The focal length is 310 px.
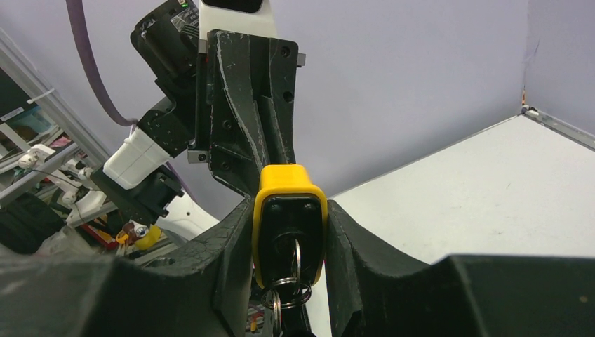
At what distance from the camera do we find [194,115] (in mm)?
314

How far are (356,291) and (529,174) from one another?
0.782 m

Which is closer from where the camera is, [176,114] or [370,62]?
[176,114]

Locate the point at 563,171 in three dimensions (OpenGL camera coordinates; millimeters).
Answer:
(573, -8, -641)

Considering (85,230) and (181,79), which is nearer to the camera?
(181,79)

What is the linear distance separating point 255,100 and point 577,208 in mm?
682

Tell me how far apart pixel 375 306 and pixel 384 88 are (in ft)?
2.459

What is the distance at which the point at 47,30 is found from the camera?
540 mm

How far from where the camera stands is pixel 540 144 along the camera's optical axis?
71.7cm

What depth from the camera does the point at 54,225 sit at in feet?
6.987

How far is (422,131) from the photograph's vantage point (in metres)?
0.837

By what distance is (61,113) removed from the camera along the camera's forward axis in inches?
23.71

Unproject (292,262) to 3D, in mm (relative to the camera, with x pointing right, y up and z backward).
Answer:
(-1, -37, -118)

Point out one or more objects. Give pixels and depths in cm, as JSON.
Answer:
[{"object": "key", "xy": [295, 254], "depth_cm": 11.5}]

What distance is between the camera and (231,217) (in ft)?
0.372

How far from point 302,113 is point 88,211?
1.051 meters

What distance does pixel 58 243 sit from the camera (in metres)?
2.088

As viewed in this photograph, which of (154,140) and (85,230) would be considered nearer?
(154,140)
